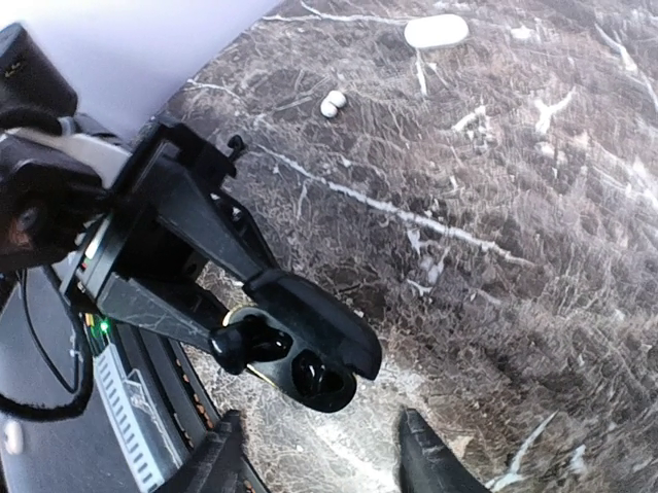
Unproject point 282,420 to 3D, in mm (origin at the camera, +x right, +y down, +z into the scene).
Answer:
(-33, 124, 230)

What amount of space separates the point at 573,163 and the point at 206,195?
25.6 cm

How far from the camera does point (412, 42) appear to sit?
1.050ft

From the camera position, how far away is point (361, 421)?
0.694ft

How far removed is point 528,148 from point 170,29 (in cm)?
54.5

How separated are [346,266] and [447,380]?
110 millimetres

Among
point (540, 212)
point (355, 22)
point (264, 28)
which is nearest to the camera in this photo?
point (540, 212)

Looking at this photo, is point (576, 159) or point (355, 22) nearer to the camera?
point (576, 159)

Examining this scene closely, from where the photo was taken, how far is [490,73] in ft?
0.92

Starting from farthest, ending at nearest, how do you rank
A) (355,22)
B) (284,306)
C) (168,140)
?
(355,22)
(168,140)
(284,306)

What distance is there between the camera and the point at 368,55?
1.149ft

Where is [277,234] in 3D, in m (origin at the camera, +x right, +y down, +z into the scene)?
(-0.044, -0.011, 0.298)

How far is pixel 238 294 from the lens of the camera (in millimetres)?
288

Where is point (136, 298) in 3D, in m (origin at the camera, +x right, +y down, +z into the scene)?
(-0.076, 0.021, 0.124)

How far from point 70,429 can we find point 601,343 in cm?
51.9

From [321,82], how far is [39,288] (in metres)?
0.54

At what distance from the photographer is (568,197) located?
0.21 meters

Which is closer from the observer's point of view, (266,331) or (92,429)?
(266,331)

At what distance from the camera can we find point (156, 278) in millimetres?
146

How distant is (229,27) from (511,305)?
601 mm

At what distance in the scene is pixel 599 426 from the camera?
0.15 metres

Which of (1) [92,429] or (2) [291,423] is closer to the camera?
(2) [291,423]

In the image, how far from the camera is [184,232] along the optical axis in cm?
12.6
